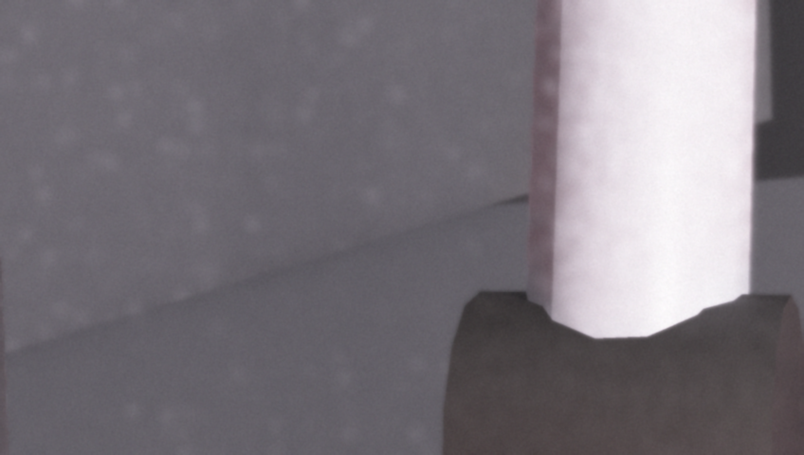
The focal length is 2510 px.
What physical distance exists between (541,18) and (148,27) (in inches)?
148.95

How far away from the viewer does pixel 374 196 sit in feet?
16.34

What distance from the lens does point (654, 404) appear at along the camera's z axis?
0.65 m

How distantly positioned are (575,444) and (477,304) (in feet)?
0.17

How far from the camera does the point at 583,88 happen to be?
67.3 centimetres

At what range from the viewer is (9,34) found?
417.0cm

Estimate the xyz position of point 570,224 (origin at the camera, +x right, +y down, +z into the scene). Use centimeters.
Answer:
(4.5, -0.1, 67.0)

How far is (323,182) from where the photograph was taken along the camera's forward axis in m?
4.85

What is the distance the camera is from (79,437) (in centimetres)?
368.4

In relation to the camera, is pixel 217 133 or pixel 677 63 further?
pixel 217 133

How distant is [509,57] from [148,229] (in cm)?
113.5

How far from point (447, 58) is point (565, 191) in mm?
4476

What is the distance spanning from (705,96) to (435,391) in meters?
3.18

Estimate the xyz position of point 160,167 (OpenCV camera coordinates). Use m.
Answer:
(-0.431, -0.107, 4.485)

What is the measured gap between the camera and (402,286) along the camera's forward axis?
179.70 inches

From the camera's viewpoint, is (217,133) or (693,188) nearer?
(693,188)

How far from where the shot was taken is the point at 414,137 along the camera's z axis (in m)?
5.07

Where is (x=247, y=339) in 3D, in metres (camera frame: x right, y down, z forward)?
(-0.259, 0.189, 4.224)

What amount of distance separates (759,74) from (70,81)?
235.5 cm

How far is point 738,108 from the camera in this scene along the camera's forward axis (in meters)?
0.68
